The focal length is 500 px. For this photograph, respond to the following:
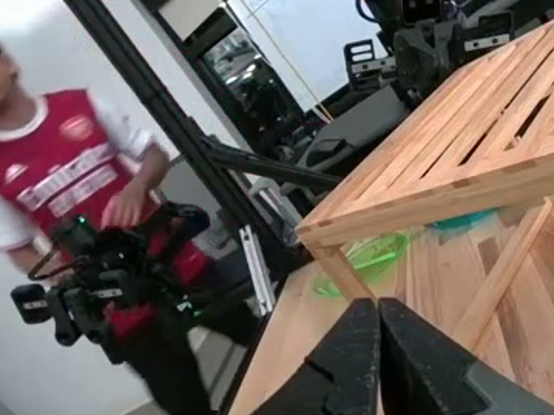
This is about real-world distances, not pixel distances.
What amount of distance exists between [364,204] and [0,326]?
2608 millimetres

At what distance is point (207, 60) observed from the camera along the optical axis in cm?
393.1

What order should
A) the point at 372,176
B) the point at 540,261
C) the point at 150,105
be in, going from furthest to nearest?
the point at 150,105 → the point at 540,261 → the point at 372,176

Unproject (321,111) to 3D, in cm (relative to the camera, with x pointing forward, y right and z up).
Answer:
(363.5, 33.3, 68.6)

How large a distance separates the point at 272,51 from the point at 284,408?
3.75m

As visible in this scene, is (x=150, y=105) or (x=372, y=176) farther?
(x=150, y=105)

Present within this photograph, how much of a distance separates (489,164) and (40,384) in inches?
109.36

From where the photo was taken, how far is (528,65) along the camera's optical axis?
1.032 ft

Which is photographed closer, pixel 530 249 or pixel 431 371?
pixel 431 371

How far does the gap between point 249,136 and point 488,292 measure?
3686 mm

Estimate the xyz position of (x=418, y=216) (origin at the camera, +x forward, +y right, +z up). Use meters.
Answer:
(0.249, 0.073, -0.005)

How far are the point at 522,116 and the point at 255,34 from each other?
360.4 centimetres

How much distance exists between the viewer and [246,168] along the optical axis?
2.634 ft

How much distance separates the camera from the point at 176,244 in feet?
3.15

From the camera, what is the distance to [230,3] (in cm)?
365.7

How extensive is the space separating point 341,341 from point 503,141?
18.6 centimetres

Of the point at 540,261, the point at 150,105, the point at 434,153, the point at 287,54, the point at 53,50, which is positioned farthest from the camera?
the point at 287,54

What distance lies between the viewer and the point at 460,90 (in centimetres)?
37.6

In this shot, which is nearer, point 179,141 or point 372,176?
point 372,176

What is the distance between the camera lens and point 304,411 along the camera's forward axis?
5.9 cm

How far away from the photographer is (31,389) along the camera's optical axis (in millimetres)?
2536

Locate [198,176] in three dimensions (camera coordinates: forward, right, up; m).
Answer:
(0.819, -0.122, 0.048)

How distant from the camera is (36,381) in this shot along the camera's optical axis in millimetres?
2527
